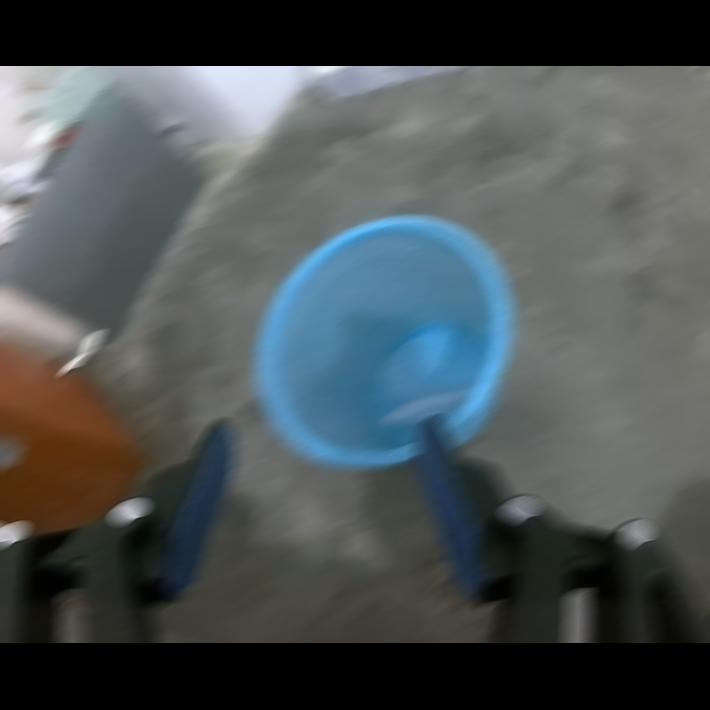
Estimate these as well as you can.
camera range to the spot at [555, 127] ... 64.5 centimetres.
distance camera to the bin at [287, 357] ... 47.0 centimetres.
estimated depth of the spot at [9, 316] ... 86.7 centimetres.
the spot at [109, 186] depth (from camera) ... 87.0 centimetres.
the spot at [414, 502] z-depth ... 53.4 centimetres.
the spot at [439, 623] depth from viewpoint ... 45.1 centimetres.
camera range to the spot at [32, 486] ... 59.1 centimetres.
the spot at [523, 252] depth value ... 59.4 centimetres.
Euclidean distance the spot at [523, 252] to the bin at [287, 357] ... 39.3 centimetres.
